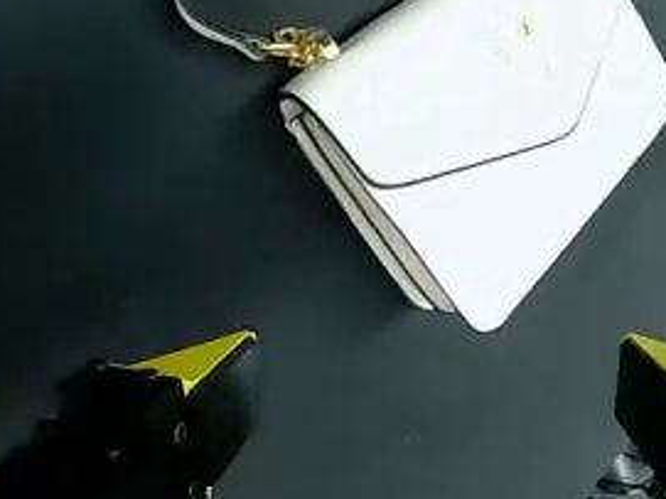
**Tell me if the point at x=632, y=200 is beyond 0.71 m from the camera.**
nope

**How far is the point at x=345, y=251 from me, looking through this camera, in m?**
0.26 m

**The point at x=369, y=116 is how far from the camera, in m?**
0.20 m

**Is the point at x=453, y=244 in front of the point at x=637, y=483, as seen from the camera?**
yep

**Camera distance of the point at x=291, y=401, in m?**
0.26 m

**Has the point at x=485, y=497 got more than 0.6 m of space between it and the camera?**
nope

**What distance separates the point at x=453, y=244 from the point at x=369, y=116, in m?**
0.06 m

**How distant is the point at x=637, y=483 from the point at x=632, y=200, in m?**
1.11 m

